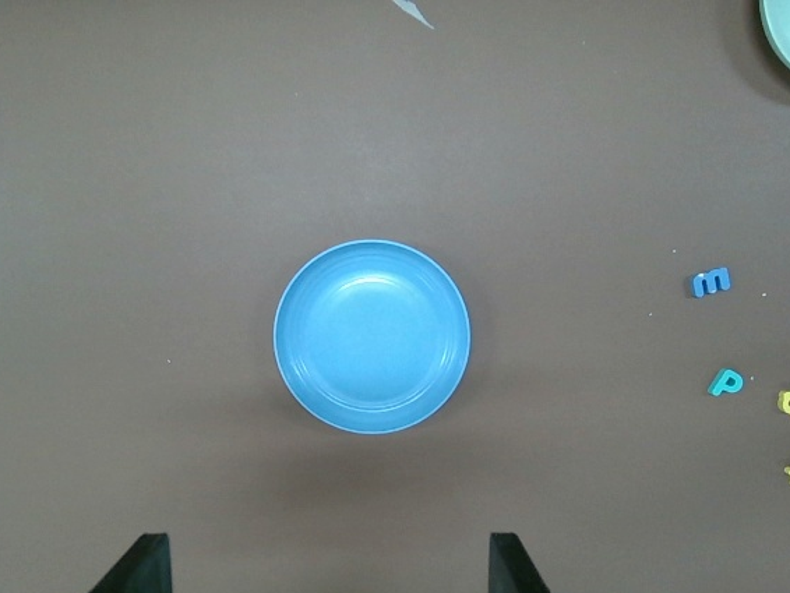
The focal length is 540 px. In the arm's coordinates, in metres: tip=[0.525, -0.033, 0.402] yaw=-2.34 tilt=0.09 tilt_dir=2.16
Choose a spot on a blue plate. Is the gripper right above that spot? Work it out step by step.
Blue plate: pixel (371, 324)
Spot straight below the gripper: (363, 335)
Error right in the image ≈ 0.009 m
Error up in the image ≈ 0.010 m
Image right, in the arm's axes = (cos(yaw), sin(yaw)) = (cos(-2.34), sin(-2.34)) = (-0.696, -0.718)
Image up, in the arm's axes = (-sin(yaw), cos(yaw)) = (0.718, -0.696)
Move = error right × image right + error up × image up = 0.009 × (-0.696, -0.718) + 0.010 × (0.718, -0.696) = (0.001, -0.013) m
Goal = tip + move = (0.525, -0.033) + (0.001, -0.013) = (0.526, -0.046) m
Length of the move = √(0.001² + (-0.013)²) = 0.013 m
Lined up (within 0.02 m)? 0.013 < 0.02, so yes
